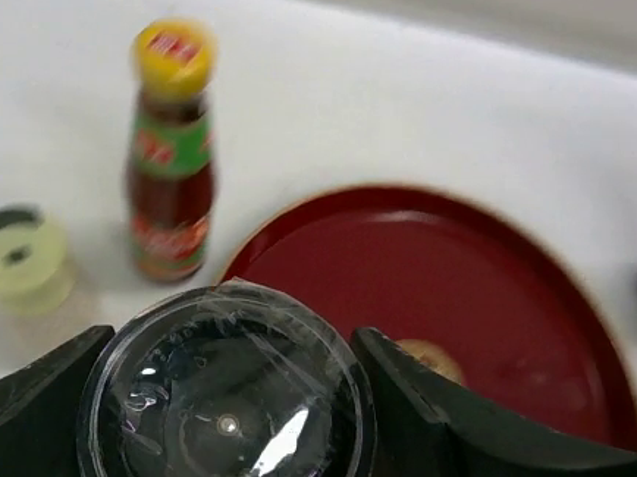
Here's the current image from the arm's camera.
From the lens, the grey-capped jar at <228, 430> is about 4.8 inches away.
From the lens, the red tray at <482, 285> is about 17.2 inches away.
From the lens, point <452, 50> is about 21.9 inches away.
From the lens, point <273, 460> is about 4.7 inches away.
From the lens, point <427, 328> is about 16.2 inches away.
From the lens, point <269, 257> is about 15.9 inches away.
A string stretched from the red tray at <482, 285> to the grey-capped jar at <228, 430> would measure 13.6 inches.
The distance from the camera to point <223, 27> comes out to 19.7 inches.
